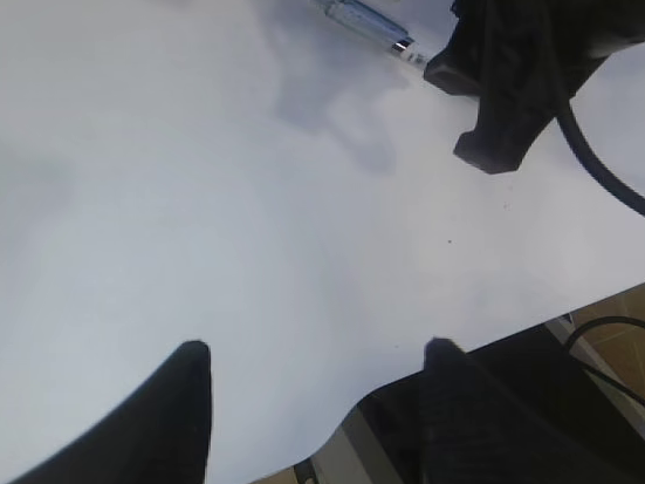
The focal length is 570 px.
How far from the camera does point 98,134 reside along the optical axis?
314mm

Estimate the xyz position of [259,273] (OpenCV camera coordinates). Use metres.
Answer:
(-0.037, 0.019, 0.336)

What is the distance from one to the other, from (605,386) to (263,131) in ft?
1.442

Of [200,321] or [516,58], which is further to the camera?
[200,321]

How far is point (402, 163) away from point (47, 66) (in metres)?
0.204

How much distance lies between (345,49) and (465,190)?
110mm

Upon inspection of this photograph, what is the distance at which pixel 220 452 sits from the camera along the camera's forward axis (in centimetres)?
34.5

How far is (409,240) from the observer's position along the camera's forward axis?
34.9 cm

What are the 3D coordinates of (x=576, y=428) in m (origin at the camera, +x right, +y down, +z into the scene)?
(0.214, 0.157, 0.500)

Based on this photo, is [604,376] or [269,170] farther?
[604,376]

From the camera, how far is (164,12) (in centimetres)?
31.3

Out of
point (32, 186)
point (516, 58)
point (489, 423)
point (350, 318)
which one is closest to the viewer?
point (489, 423)

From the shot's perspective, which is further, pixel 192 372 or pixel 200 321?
pixel 200 321

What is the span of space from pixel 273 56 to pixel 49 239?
0.528 feet

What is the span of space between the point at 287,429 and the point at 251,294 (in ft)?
0.280

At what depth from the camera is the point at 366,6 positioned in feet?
1.078

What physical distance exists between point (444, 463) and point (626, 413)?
0.518 meters

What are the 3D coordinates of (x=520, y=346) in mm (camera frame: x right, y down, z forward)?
(173, 91, 515)

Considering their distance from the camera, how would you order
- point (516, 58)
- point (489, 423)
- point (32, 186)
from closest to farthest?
point (489, 423) < point (516, 58) < point (32, 186)

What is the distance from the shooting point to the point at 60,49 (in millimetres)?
307

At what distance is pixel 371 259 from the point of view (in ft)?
1.136

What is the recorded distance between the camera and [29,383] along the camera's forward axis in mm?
323

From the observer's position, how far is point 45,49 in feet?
1.002
